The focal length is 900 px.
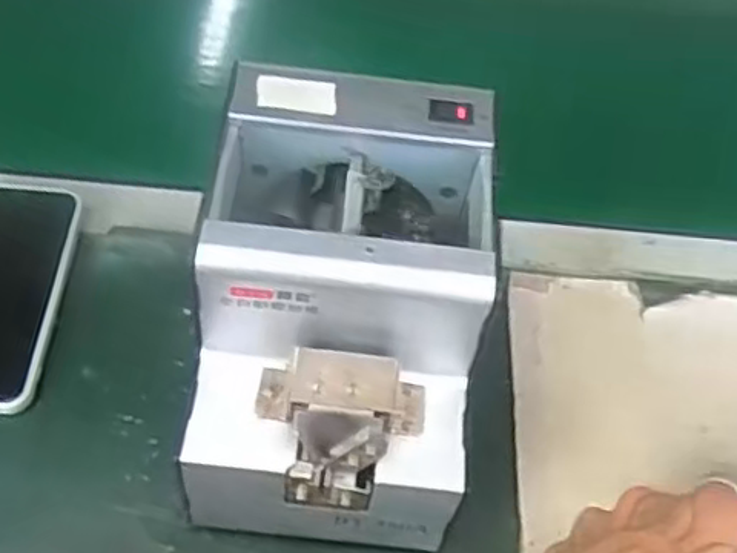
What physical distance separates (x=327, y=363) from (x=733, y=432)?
0.25 metres

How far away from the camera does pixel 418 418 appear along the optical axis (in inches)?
15.66

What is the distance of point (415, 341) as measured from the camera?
40.9cm

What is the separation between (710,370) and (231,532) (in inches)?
11.18

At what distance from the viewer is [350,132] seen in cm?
42.1

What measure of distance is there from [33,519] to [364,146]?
0.801ft

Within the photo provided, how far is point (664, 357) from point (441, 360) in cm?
17.6

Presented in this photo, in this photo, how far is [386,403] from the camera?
1.242ft

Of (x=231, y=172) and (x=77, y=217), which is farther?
(x=77, y=217)

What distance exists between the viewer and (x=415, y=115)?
16.64 inches

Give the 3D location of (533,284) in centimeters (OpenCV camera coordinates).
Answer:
(10.0, 0.5, 55.0)

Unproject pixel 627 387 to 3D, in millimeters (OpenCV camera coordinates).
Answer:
(145, 62, 509)

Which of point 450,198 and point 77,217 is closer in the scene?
point 450,198

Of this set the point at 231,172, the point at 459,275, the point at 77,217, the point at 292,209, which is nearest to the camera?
the point at 459,275

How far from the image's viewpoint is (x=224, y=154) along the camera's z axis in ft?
1.32

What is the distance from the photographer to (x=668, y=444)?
491mm

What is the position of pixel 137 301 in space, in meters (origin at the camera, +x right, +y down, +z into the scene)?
(-0.132, 0.014, 0.514)

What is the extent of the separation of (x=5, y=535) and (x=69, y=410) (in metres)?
0.07

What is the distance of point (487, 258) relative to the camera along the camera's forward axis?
14.63 inches

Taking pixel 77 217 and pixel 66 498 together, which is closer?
pixel 66 498

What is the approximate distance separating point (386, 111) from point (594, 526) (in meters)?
0.20

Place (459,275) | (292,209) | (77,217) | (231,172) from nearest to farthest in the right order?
(459,275) < (231,172) < (292,209) < (77,217)

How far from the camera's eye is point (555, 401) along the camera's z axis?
0.50 metres
